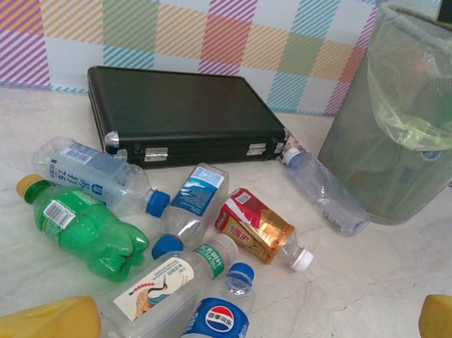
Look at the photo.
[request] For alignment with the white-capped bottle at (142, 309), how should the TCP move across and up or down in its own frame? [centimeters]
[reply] Left by 9.8cm and down by 13.8cm.
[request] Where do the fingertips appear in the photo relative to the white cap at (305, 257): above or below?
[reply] Below.
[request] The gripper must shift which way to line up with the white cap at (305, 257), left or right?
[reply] Right.
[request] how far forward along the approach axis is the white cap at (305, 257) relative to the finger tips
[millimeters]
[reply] 257mm.
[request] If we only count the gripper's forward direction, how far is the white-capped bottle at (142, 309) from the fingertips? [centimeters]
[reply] 13.4cm.
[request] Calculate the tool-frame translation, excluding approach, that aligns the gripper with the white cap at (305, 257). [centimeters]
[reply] Right by 6.1cm and down by 17.6cm.
